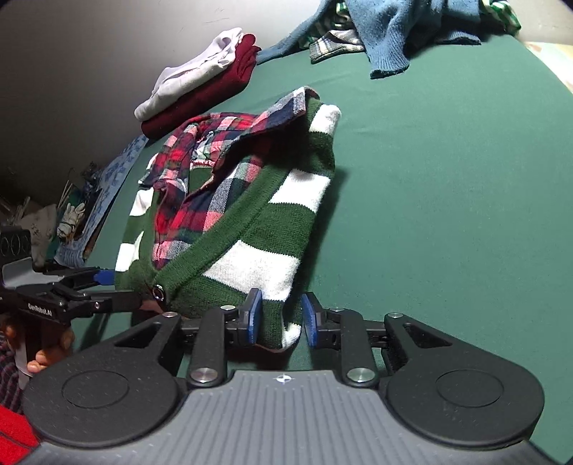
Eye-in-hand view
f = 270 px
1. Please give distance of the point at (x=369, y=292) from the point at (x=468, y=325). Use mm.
66 millimetres
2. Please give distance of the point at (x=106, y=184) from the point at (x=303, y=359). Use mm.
796 millimetres
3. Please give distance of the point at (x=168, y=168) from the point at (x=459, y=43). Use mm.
381 millimetres
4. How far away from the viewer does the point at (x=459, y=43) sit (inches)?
8.6 inches
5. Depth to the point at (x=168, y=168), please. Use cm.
24.1 centimetres
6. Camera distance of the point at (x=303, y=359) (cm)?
15.5 centimetres
